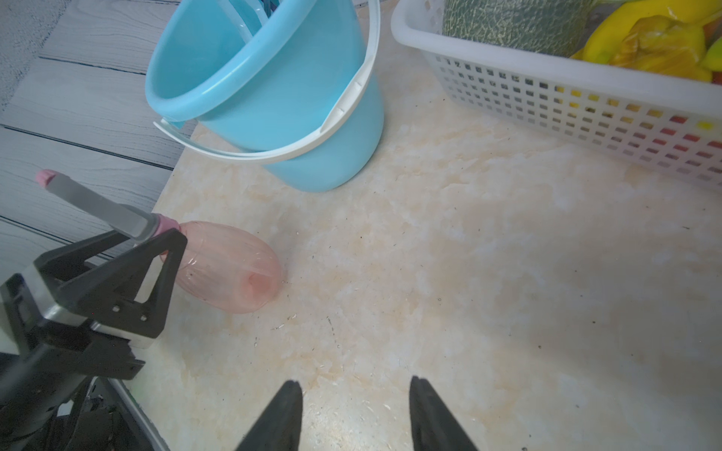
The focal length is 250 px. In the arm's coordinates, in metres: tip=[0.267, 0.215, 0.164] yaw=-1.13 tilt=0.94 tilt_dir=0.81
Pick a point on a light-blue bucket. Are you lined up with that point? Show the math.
Light-blue bucket: at (284, 93)
Spot straight below the gripper: (433, 366)
Gap right in the picture ~ -0.064 m
Gap up in the picture ~ 0.177 m
Picture right, in the arm's axes = (cos(yaw), sin(yaw)) = (cos(-1.13), sin(-1.13)) = (0.427, -0.904)
Picture up, in the arm's axes = (-sin(yaw), cos(yaw)) = (0.904, 0.427)
Move = gap right * picture right + gap up * picture up = -0.064 * (0.427, -0.904) + 0.177 * (0.904, 0.427) = (0.133, 0.133) m
New position = tip + move = (0.267, 0.215) + (0.133, 0.133) = (0.400, 0.348) m
Distance to move = sqrt(0.133**2 + 0.133**2) = 0.188 m
Lined up (within 0.02 m)? 0.188 >= 0.02, so no
